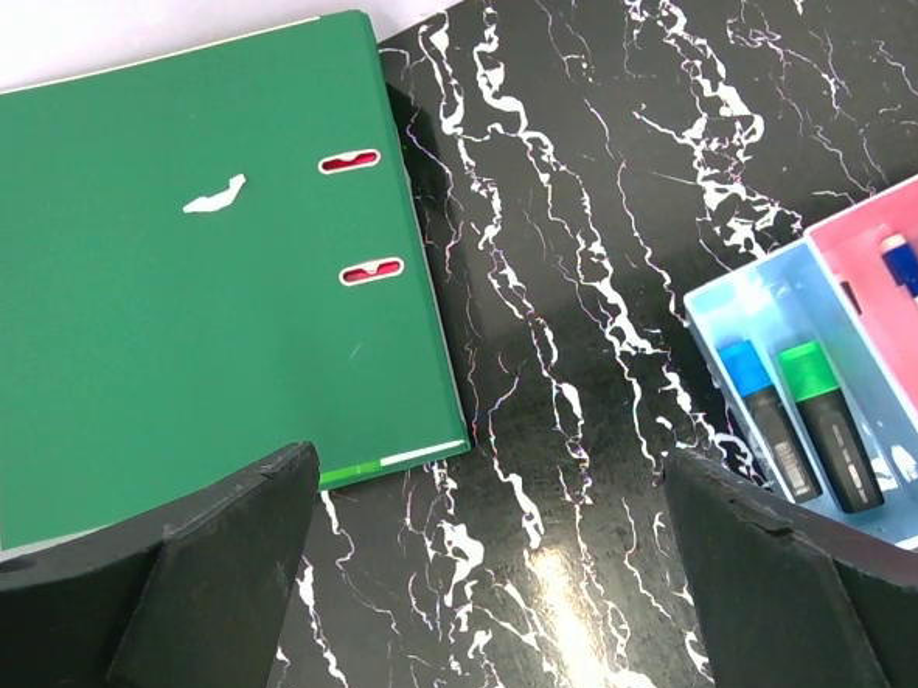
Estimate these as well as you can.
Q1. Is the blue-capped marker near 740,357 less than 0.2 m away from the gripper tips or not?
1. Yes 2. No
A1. 2

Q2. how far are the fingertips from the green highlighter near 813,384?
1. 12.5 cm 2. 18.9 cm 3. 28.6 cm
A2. 3

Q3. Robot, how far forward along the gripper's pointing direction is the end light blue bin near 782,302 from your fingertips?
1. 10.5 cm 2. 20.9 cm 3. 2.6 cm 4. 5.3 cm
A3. 2

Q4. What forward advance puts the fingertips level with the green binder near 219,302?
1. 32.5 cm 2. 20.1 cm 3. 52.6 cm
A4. 2

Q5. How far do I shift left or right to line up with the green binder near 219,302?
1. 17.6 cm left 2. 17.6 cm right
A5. 1

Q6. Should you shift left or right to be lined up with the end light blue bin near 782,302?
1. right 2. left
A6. 1

